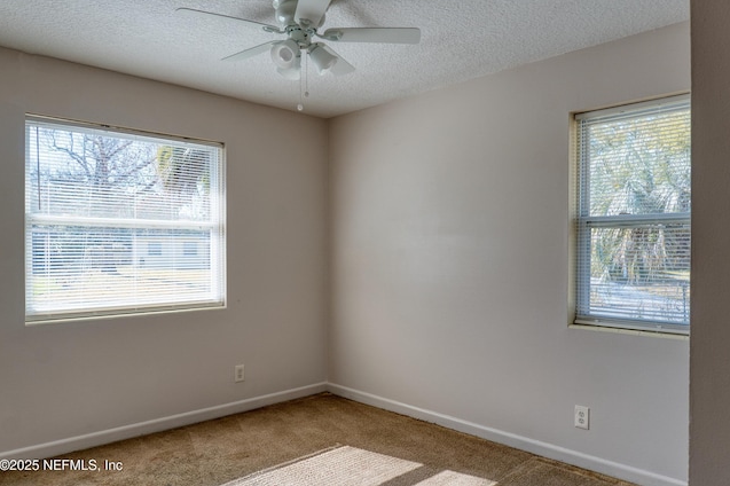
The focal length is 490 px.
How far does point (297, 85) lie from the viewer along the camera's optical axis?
142 inches

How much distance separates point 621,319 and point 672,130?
1081mm

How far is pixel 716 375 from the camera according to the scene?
0.79 m

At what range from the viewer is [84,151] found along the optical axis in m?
3.24

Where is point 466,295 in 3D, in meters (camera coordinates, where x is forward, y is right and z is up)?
(3.48, 0.72, -0.37)

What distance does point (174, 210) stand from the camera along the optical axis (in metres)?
3.66

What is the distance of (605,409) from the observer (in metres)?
2.81

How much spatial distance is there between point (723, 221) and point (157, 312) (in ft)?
11.4

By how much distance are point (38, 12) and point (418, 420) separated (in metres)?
3.47

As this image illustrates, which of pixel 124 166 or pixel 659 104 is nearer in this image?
pixel 659 104

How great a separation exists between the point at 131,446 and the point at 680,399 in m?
3.28

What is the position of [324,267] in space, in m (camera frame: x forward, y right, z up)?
(4.58, -0.37, -0.23)

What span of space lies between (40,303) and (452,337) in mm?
2735

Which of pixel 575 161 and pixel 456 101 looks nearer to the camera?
pixel 575 161

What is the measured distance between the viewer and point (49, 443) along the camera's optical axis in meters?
3.03

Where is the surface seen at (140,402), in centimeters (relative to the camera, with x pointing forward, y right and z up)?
(341, -157, -111)

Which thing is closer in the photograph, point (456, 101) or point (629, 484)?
point (629, 484)

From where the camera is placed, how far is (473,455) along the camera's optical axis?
307cm

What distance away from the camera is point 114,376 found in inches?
130

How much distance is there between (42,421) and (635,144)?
12.8 feet

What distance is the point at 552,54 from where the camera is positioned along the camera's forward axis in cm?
300
